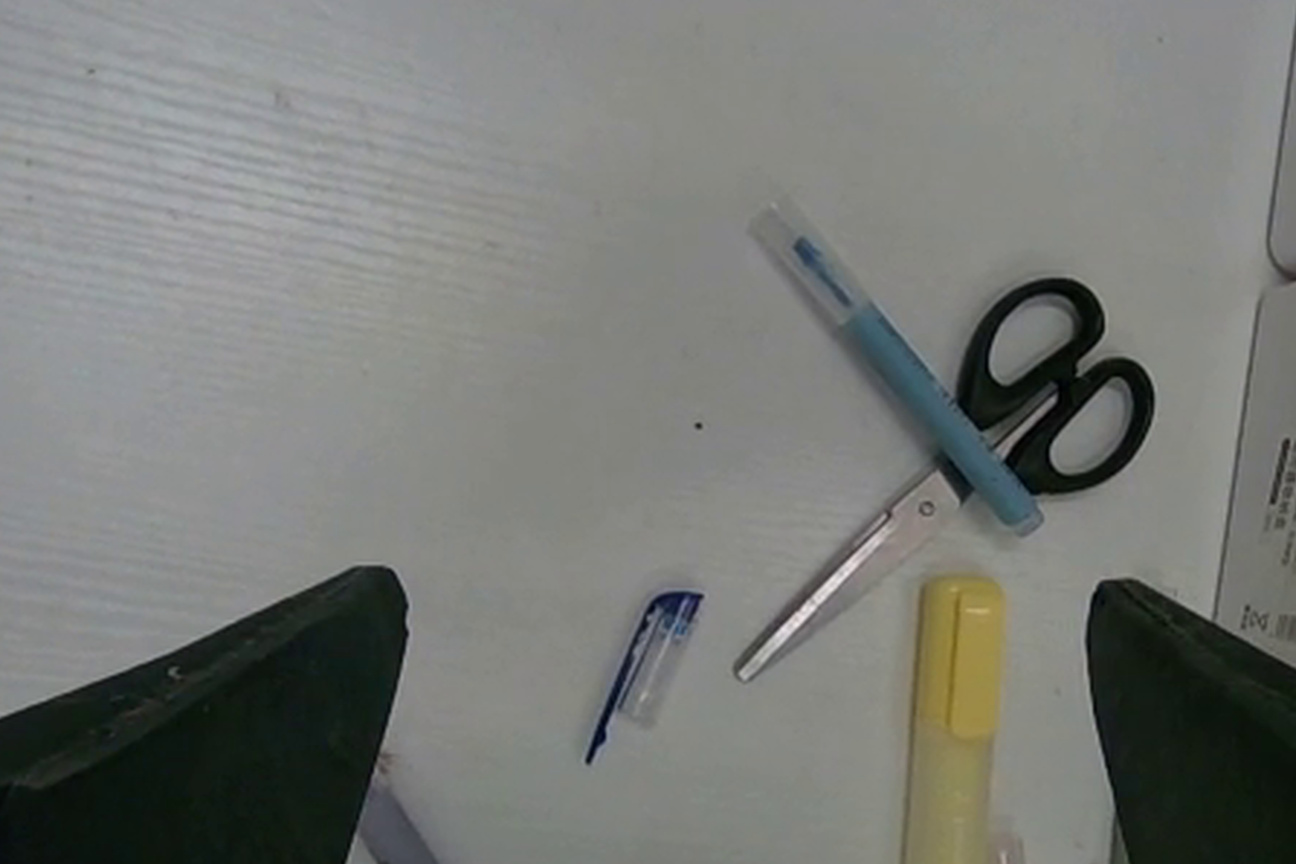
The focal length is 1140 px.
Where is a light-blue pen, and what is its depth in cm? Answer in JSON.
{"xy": [781, 224], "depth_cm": 31.7}
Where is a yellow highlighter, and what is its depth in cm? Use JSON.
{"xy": [961, 607], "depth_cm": 31.6}
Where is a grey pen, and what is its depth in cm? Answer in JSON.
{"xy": [389, 833], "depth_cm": 26.4}
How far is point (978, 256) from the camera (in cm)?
34.2
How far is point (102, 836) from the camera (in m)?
0.085
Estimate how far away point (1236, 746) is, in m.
0.101
